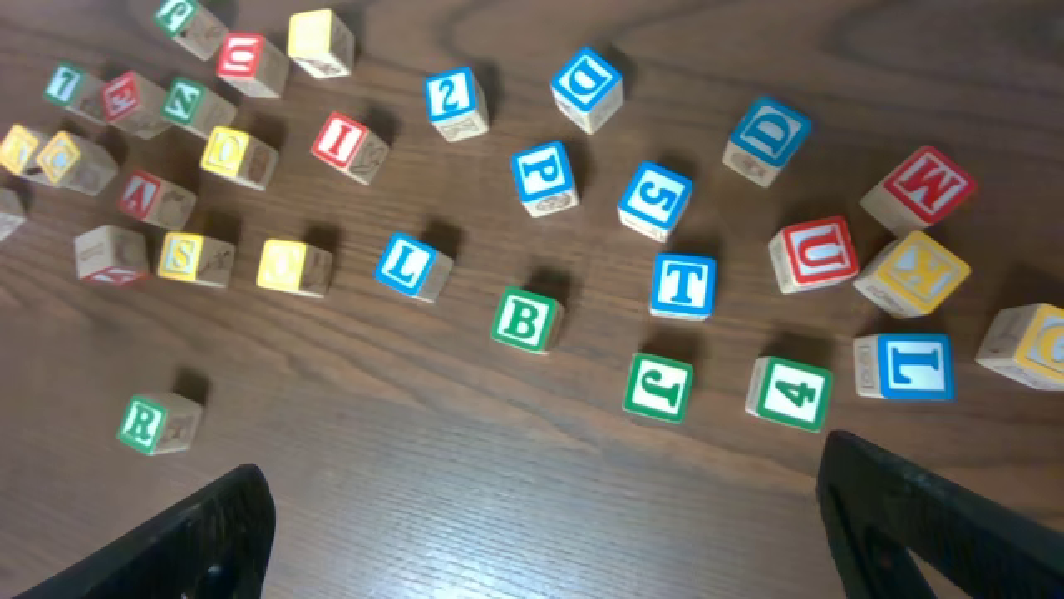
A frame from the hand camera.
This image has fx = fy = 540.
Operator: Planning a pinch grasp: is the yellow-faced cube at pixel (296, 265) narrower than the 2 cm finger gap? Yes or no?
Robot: No.
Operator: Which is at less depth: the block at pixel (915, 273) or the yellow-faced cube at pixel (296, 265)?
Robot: The block.
